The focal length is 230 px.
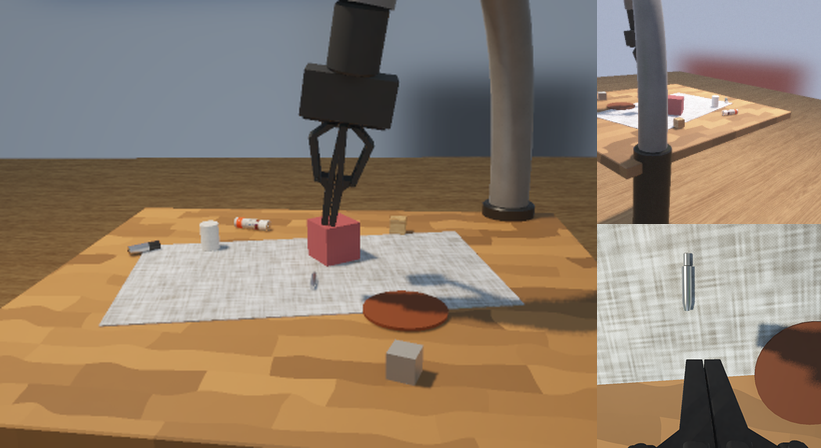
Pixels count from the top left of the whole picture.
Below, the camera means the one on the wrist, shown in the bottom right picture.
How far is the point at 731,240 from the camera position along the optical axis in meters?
0.19

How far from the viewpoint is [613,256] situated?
0.664 ft

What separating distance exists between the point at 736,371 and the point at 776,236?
12.4 centimetres

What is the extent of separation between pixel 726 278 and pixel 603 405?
18.9 cm

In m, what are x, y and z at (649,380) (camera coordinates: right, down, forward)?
(-0.062, 0.046, 0.231)

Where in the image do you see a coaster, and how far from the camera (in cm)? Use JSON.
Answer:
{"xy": [803, 373], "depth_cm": 21.4}

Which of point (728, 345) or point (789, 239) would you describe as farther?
point (728, 345)

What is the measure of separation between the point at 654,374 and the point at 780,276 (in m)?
0.15

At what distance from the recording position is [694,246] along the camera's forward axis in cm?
19.6

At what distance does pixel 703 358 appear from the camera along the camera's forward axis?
22.1cm

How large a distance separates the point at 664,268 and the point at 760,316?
0.10 meters

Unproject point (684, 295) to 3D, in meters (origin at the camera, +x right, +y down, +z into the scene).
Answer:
(-0.021, -0.035, 0.198)

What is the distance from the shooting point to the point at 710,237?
0.19 m

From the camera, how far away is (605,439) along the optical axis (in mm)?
256

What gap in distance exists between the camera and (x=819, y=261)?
0.633 ft

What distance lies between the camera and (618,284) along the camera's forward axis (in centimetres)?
20.9

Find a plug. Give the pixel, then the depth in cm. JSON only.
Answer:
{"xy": [686, 282], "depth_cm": 19.6}
